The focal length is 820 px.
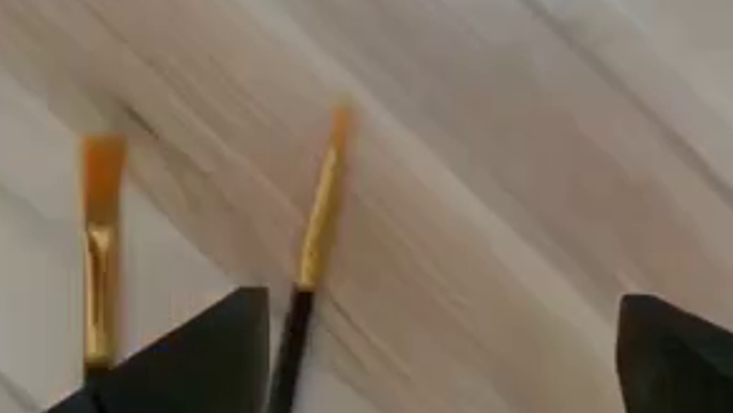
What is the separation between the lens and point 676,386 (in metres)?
0.089

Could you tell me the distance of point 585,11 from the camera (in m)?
0.158

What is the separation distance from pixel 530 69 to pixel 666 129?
0.029 meters

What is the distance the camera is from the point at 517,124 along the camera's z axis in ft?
0.522

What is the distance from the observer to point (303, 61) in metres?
0.158

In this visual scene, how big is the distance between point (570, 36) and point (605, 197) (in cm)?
3.2

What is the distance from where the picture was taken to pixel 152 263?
0.161 metres

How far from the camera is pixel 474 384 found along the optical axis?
0.535 feet

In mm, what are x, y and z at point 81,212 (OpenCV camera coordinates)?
(-55, 1, 160)

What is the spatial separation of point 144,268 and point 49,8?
0.053 meters

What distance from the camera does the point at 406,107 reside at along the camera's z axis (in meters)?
0.159

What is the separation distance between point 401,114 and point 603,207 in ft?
0.142

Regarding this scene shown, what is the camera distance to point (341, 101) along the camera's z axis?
15.9 centimetres

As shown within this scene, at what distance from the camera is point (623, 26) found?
0.158 m

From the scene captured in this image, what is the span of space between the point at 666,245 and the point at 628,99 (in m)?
0.030

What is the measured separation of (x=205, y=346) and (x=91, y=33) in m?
0.093

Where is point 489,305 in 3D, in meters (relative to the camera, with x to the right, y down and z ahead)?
(0.024, 0.019, 0.162)

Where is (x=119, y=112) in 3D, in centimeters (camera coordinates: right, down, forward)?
(-4.8, -1.8, 15.9)
